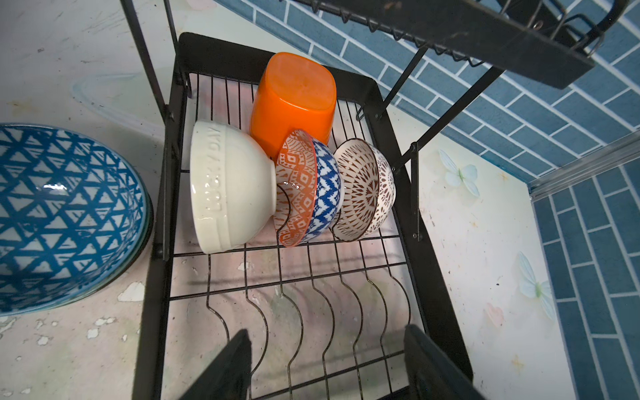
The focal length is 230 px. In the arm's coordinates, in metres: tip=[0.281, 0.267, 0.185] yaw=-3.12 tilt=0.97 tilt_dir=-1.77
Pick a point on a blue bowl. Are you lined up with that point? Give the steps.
Blue bowl: pixel (76, 213)
Spot straight below the gripper: (274, 334)
Gap right in the image: about -0.175 m
Gap up in the image: about 0.087 m
Image right, in the arm's axes = (cos(yaw), sin(yaw)) = (cos(-3.12), sin(-3.12)) = (-1.000, -0.022)
Image up, in the arm's axes = (-sin(yaw), cos(yaw)) = (0.022, -1.000)
Move = gap right * image right + gap up * image up = -0.175 * (-1.000, -0.022) + 0.087 * (0.022, -1.000) = (0.177, -0.083) m
New position = tip + move = (0.281, 0.267) + (0.177, -0.083) = (0.458, 0.184) m
Length of the move = sqrt(0.177^2 + (-0.083)^2) = 0.195 m
Lined up (within 0.02 m)? 0.195 >= 0.02, so no
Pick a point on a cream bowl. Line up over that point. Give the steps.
Cream bowl: pixel (232, 168)
Spot straight below the gripper: (274, 334)
Gap right in the image: about -0.056 m
Gap up in the image: about 0.105 m
Image right, in the arm's axes = (cos(yaw), sin(yaw)) = (cos(-3.12), sin(-3.12)) = (-1.000, -0.022)
Image up, in the arm's axes = (-sin(yaw), cos(yaw)) = (0.022, -1.000)
Move = gap right * image right + gap up * image up = -0.056 * (-1.000, -0.022) + 0.105 * (0.022, -1.000) = (0.058, -0.104) m
New position = tip + move = (0.281, 0.267) + (0.058, -0.104) = (0.339, 0.163) m
Length of the move = sqrt(0.058^2 + (-0.104)^2) = 0.119 m
Lined up to begin with (within 0.02 m)? 0.119 >= 0.02, so no
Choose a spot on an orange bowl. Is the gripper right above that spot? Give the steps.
Orange bowl: pixel (294, 103)
Spot straight below the gripper: (274, 334)
Gap right in the image: about -0.011 m, after correcting for the viewing angle (in raw pixels, the point is right of the landing spot)
Gap up in the image: about 0.205 m
Image right, in the arm's axes = (cos(yaw), sin(yaw)) = (cos(-3.12), sin(-3.12)) = (-1.000, -0.022)
Image up, in the arm's axes = (-sin(yaw), cos(yaw)) = (0.022, -1.000)
Move = gap right * image right + gap up * image up = -0.011 * (-1.000, -0.022) + 0.205 * (0.022, -1.000) = (0.016, -0.205) m
New position = tip + move = (0.281, 0.267) + (0.016, -0.205) = (0.297, 0.062) m
Length of the move = sqrt(0.016^2 + (-0.205)^2) = 0.206 m
Lined up (within 0.02 m)? 0.206 >= 0.02, so no
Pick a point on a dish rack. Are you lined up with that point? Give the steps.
Dish rack: pixel (365, 286)
Spot straight below the gripper: (274, 334)
Gap right in the image: about 0.113 m
Gap up in the image: about 0.052 m
Image right, in the arm's axes = (cos(yaw), sin(yaw)) = (cos(-3.12), sin(-3.12)) = (-1.000, -0.022)
Image up, in the arm's axes = (-sin(yaw), cos(yaw)) = (0.022, -1.000)
Move = gap right * image right + gap up * image up = 0.113 * (-1.000, -0.022) + 0.052 * (0.022, -1.000) = (-0.112, -0.054) m
New position = tip + move = (0.281, 0.267) + (-0.112, -0.054) = (0.169, 0.213) m
Length of the move = sqrt((-0.112)^2 + (-0.054)^2) = 0.124 m
Lined up (within 0.02 m)? 0.124 >= 0.02, so no
